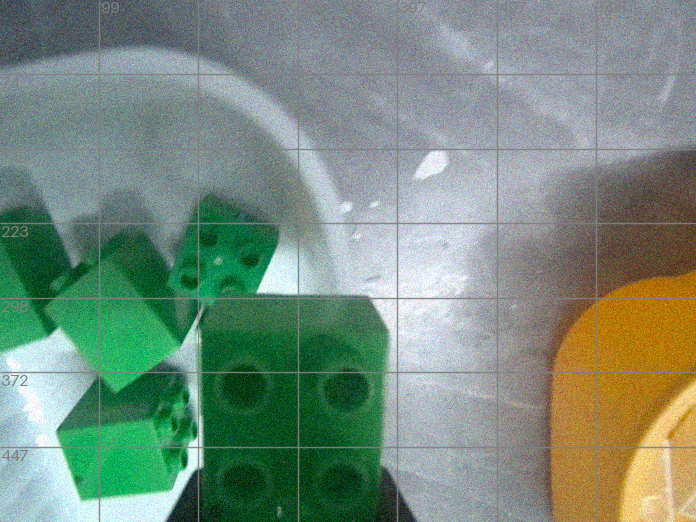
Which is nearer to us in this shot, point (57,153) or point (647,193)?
Point (57,153).
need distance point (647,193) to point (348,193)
Roughly 11.7 centimeters.
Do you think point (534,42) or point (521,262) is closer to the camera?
Point (534,42).
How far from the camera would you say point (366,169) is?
Roughly 16.8 centimeters.
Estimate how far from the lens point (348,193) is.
Roughly 17.0 centimeters.
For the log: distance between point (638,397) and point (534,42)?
Roughly 11.6 centimeters.
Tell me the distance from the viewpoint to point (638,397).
Roughly 14.7 centimeters.
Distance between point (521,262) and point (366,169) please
Roughly 7.3 centimeters.
